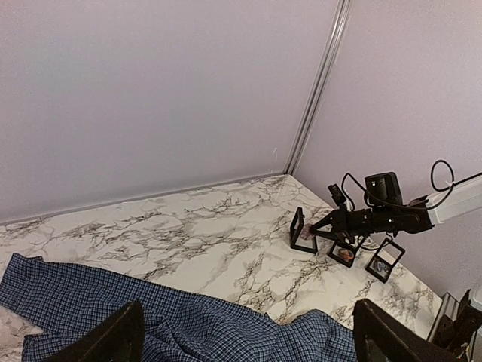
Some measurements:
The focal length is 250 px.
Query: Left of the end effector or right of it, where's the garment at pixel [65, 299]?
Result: left
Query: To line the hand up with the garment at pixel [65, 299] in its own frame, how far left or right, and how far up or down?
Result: 30.2 centimeters left / 21.9 centimeters down
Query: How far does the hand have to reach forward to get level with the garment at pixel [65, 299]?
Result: 14.9 centimeters
